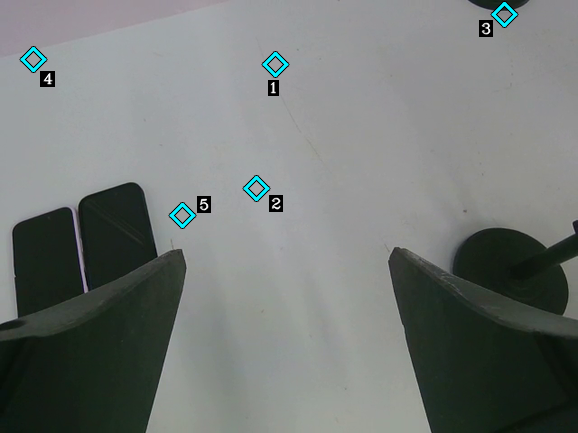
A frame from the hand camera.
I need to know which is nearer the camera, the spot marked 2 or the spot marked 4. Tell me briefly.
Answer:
The spot marked 2 is closer.
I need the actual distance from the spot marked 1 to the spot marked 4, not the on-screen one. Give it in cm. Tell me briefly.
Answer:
Just about 36.9 centimetres.
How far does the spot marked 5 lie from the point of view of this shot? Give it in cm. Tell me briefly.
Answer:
The spot marked 5 sits about 42.0 centimetres away.
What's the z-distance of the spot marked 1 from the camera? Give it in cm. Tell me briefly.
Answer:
Somewhere near 52.4 centimetres.
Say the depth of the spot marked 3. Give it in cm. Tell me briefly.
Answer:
That's 56.4 centimetres.
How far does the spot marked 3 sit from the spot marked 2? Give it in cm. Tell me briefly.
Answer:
They're about 50.1 centimetres apart.
